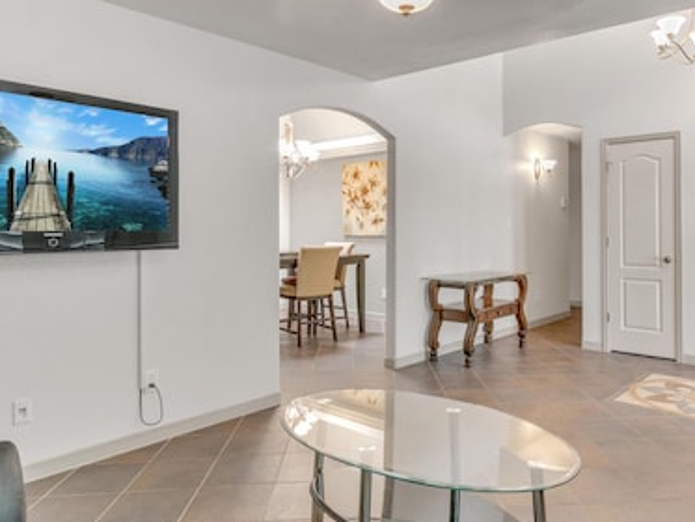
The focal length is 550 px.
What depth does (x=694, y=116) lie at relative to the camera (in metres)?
4.48

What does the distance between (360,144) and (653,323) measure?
4241 millimetres

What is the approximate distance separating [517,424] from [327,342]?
4.15 meters

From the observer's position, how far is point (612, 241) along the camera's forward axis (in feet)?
16.8

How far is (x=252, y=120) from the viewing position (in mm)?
3778

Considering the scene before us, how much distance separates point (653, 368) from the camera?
15.0ft

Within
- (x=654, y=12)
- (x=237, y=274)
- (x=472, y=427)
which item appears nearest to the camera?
(x=472, y=427)

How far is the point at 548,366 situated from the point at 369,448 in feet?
10.8

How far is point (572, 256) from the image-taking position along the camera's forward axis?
791cm

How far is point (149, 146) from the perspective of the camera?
325 centimetres

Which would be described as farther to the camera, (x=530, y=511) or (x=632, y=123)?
(x=632, y=123)

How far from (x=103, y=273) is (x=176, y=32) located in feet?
4.81

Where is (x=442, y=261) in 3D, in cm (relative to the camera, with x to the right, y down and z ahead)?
(95, 0, 535)

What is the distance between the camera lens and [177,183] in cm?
341

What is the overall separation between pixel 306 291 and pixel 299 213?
8.91 feet

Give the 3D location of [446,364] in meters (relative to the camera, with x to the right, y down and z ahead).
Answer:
(0.92, 0.93, 5.01)

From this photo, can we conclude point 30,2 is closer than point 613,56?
Yes

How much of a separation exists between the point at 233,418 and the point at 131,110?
6.53 feet

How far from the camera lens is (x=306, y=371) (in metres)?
4.92

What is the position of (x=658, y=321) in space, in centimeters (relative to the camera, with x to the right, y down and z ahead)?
(290, 57, 483)

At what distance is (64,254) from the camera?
308 cm

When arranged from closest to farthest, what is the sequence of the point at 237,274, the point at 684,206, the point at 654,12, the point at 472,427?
the point at 472,427 < the point at 654,12 < the point at 237,274 < the point at 684,206

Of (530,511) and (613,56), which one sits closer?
(530,511)
